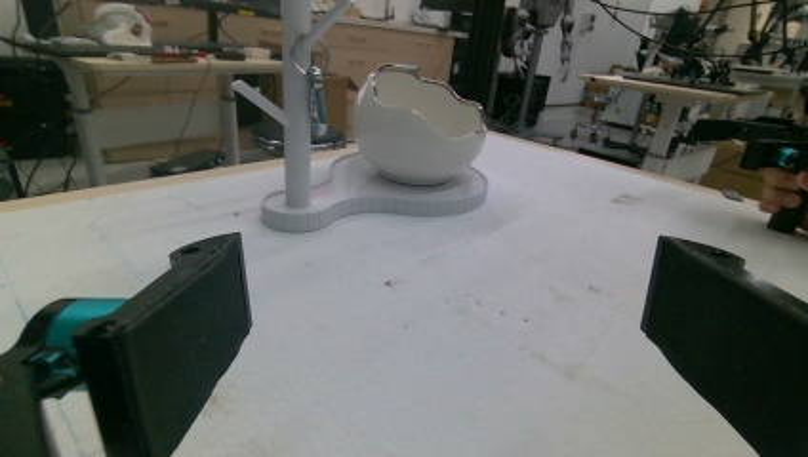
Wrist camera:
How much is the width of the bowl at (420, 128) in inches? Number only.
4.8
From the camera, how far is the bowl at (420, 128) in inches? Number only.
14.2
